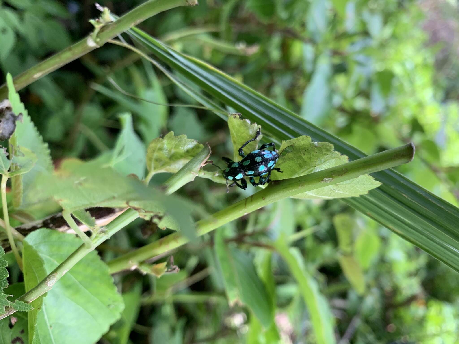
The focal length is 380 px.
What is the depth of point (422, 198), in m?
0.090
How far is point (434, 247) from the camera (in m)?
0.088
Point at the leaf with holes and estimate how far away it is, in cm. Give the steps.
Location: (170, 153)
Opposite edges: (146, 163), (198, 142)
Apparent size = √((198 - 146)² + (163 - 142)²) = 56 px
True size ≈ 1.4 cm
Distance from the camera = focal length × true size / apparent size = 380 × 1.4 / 56 = 9.5 cm
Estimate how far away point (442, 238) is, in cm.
8.7
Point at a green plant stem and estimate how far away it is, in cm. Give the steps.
Location: (269, 198)
Opposite edges: (108, 265), (413, 146)
Apparent size = √((413 - 108)² + (265 - 146)²) = 327 px
True size ≈ 7.3 cm
Distance from the camera = focal length × true size / apparent size = 380 × 7.3 / 327 = 8.5 cm
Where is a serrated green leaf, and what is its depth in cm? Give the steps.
Location: (29, 143)
Opposite edges: (10, 74), (25, 205)
Apparent size = √((25 - 10)² + (205 - 74)²) = 132 px
True size ≈ 3.4 cm
Distance from the camera = focal length × true size / apparent size = 380 × 3.4 / 132 = 9.8 cm
